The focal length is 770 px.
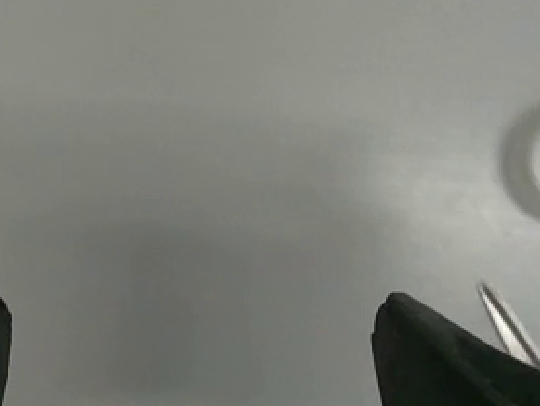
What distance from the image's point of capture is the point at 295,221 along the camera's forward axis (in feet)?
1.070

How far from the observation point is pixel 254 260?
0.327 metres

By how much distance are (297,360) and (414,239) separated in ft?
0.230

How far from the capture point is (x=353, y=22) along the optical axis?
32.4 cm

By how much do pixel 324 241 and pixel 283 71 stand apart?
0.074 metres

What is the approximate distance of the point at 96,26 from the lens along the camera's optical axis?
0.332 metres

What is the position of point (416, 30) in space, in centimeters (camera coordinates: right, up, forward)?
(6.0, 7.1, 32.2)

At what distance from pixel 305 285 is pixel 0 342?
0.200 metres

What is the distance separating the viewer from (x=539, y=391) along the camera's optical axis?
97 mm

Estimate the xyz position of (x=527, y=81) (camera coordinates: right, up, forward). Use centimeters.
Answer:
(10.3, 4.9, 31.9)

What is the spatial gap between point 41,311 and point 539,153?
0.221 meters

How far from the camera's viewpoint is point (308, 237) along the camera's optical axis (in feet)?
1.068

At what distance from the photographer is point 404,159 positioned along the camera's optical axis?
323mm

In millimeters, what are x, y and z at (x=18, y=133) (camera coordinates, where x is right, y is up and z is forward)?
(-113, 31, 334)

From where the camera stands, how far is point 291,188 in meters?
0.326

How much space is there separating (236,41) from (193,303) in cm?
11.3

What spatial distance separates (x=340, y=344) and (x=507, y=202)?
90mm

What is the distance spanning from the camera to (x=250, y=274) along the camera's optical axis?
0.328m
